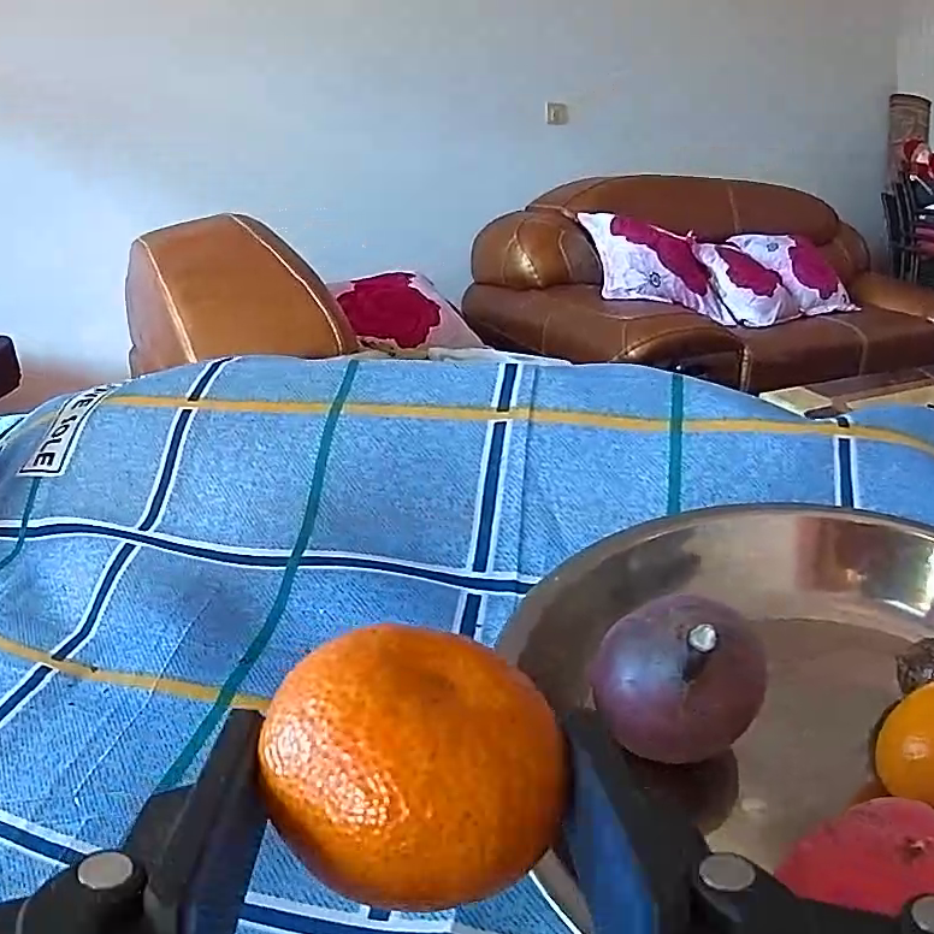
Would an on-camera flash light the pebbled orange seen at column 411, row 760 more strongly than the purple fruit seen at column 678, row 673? Yes.
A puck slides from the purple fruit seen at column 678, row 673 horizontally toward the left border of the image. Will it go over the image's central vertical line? Yes.
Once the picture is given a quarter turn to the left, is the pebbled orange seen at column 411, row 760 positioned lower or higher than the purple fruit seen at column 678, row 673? Lower.
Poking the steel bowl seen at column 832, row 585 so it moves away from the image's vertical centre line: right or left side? Left.
